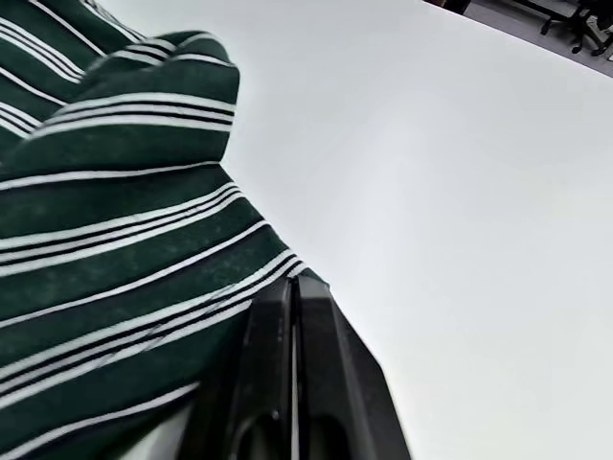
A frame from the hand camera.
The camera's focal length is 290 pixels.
Operator: hey which is further back, the spot at column 74, row 431 or the spot at column 279, row 196
Robot: the spot at column 279, row 196
Operator: hey which is further back, the spot at column 39, row 190 or the spot at column 205, row 81
Robot: the spot at column 205, row 81
Operator: hey which is further back, the spot at column 374, row 366 or the spot at column 111, row 76
Robot: the spot at column 111, row 76
